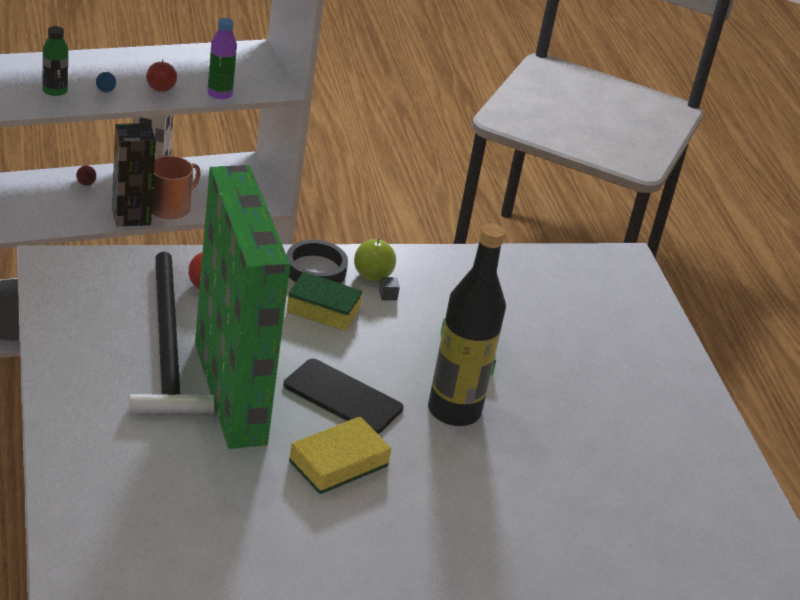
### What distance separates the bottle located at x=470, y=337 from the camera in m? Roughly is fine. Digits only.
2.1

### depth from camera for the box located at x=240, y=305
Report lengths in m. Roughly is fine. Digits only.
2.0

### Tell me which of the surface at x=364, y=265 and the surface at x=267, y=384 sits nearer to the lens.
surface at x=267, y=384

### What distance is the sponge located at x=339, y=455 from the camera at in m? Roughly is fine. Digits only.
2.1

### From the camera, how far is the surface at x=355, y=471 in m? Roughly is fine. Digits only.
2.1

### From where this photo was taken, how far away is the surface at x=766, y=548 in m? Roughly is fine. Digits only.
2.1

